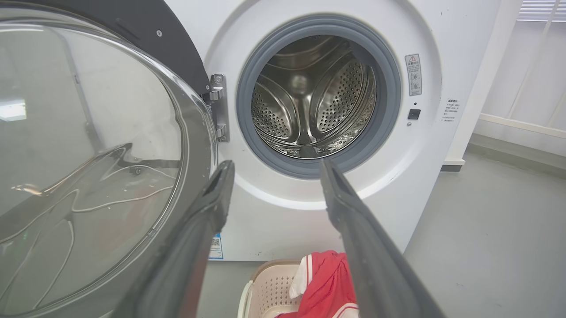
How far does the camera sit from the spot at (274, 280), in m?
It's about 0.515 m away.
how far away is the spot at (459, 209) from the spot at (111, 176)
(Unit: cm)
121.2 cm
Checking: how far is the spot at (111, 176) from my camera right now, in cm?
Depth: 26.1 cm.
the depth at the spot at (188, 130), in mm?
Estimated at 312 mm.
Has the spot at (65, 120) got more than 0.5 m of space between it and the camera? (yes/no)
no
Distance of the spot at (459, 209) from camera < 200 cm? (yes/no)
yes
